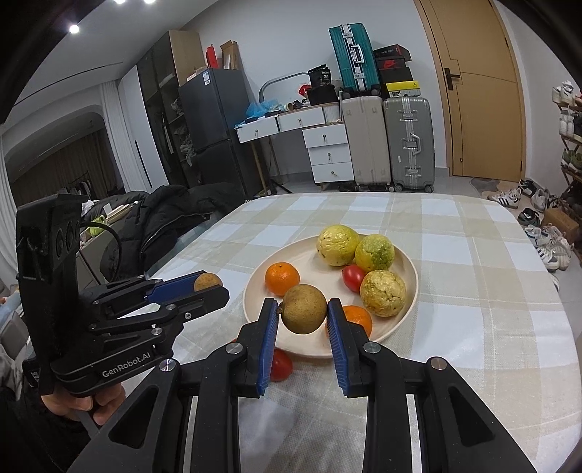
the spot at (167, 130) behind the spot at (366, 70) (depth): 103 cm
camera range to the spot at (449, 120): 147 cm
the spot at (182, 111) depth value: 201 cm
